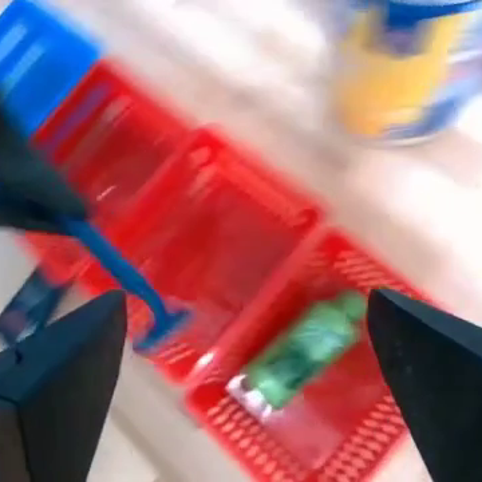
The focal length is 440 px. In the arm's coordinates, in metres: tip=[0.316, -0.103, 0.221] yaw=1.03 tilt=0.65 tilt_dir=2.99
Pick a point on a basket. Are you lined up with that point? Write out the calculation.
Basket: at (342, 402)
Going straight down, the gripper lands at: (311, 334)
Gap right in the image ≈ 0.018 m
Gap up in the image ≈ -0.047 m
Image right, in the arm's axes = (cos(yaw), sin(yaw)) = (cos(1.03), sin(1.03)) = (0.515, 0.857)
Image up, in the arm's axes = (-sin(yaw), cos(yaw)) = (-0.857, 0.515)
Move = gap right × image right + gap up × image up = 0.018 × (0.515, 0.857) + (-0.047) × (-0.857, 0.515) = (0.050, -0.009) m
Target = tip + move = (0.316, -0.103) + (0.050, -0.009) = (0.366, -0.112) m
Length of the move = √(0.050² + (-0.009)²) = 0.051 m
Lined up (within 0.02 m)? 0.051 ≥ 0.02, so no
